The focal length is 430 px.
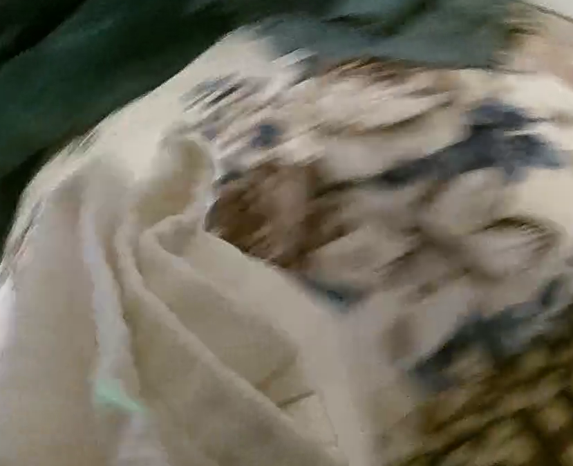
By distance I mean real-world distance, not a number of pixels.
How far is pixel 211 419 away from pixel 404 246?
0.407 ft

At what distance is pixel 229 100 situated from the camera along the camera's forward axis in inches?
10.74

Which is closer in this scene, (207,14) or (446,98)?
(446,98)

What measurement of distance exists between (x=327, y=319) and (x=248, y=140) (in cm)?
12.1

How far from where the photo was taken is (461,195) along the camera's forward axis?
172 mm

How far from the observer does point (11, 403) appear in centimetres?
6.2

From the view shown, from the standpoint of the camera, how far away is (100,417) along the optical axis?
0.218 feet

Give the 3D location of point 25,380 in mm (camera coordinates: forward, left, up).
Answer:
(66, 49, -28)

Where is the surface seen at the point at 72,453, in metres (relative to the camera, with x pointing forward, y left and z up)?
(0.061, 0.037, -0.040)

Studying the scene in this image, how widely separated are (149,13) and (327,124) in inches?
12.88

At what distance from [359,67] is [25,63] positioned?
1.459ft

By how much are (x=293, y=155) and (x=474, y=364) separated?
13.7cm

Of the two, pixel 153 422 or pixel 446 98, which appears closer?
pixel 153 422

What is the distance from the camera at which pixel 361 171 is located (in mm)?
199

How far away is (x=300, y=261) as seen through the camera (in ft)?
0.62

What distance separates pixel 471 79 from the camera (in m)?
0.20

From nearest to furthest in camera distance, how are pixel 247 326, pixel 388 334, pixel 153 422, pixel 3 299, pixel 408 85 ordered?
pixel 153 422
pixel 247 326
pixel 388 334
pixel 408 85
pixel 3 299

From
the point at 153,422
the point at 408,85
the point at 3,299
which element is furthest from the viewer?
the point at 3,299

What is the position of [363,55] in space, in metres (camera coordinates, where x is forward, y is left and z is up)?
(0.239, -0.051, 0.107)

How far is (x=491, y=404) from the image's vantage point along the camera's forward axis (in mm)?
127

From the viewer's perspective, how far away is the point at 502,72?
192mm

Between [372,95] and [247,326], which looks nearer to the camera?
[247,326]

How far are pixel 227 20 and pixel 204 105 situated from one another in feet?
0.40
